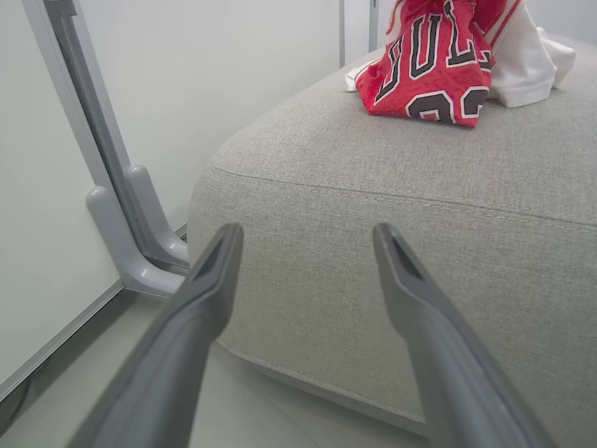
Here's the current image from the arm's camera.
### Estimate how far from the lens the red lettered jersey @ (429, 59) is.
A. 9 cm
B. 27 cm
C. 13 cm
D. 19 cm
B

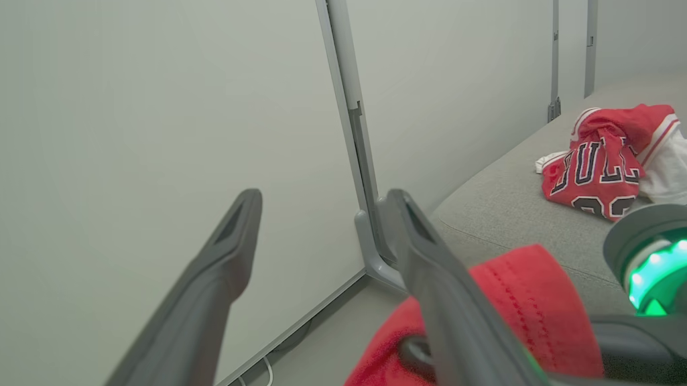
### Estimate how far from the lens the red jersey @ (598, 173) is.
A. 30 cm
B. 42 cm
B

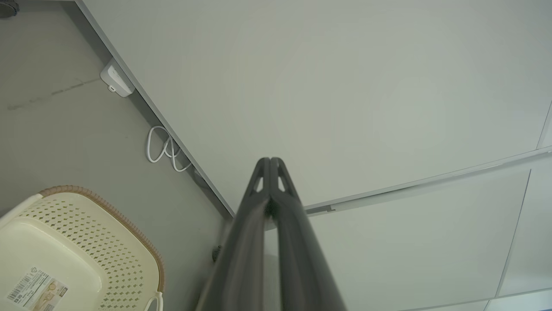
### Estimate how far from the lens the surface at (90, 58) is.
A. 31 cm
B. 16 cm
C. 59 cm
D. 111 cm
C

